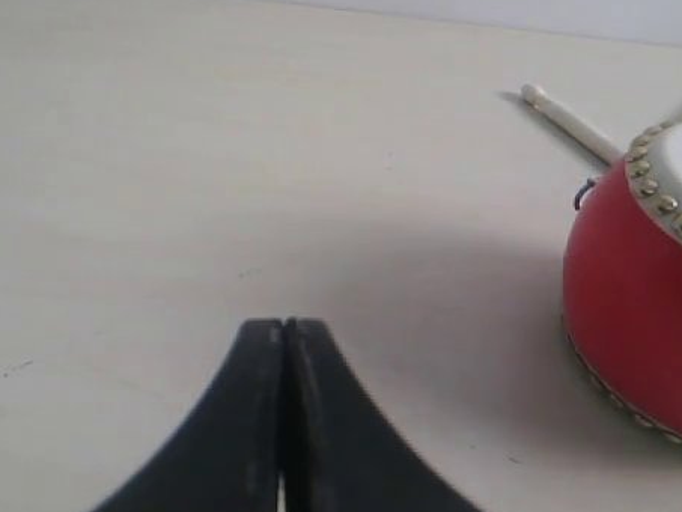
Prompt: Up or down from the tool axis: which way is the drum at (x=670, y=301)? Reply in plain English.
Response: You'd move down.

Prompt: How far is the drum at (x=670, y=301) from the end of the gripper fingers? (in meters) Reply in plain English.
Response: Distance is 0.225 m.

